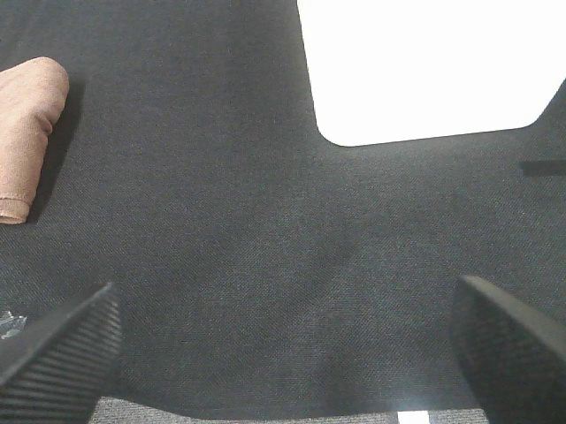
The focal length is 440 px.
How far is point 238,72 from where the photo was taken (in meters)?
0.50

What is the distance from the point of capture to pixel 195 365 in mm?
317

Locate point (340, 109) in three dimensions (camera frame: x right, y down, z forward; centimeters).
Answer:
(5.1, -7.9, 39.9)

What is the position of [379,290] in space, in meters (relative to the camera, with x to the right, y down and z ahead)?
(0.076, 0.073, 0.347)

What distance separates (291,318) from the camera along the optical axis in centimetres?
33.6

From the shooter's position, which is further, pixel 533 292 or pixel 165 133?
pixel 165 133

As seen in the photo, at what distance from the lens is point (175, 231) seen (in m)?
0.38

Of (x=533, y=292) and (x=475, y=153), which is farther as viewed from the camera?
(x=475, y=153)

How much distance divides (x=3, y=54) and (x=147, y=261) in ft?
1.17

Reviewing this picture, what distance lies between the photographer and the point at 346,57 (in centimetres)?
34.6

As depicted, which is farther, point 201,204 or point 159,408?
point 201,204

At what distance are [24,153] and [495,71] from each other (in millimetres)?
418

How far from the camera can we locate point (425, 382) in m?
0.31

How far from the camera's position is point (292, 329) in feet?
1.08

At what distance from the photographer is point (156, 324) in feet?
1.10

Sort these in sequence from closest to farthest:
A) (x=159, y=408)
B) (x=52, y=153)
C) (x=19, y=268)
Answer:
(x=159, y=408) < (x=19, y=268) < (x=52, y=153)

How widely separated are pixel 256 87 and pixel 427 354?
319 mm

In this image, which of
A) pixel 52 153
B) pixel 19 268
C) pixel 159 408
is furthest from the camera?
pixel 52 153

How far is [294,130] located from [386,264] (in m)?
0.17

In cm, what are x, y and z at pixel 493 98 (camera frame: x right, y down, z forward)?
(18.9, -8.8, 40.0)

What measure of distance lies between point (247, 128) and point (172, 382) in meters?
0.25

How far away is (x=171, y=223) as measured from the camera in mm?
388

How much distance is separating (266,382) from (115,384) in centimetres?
10.5
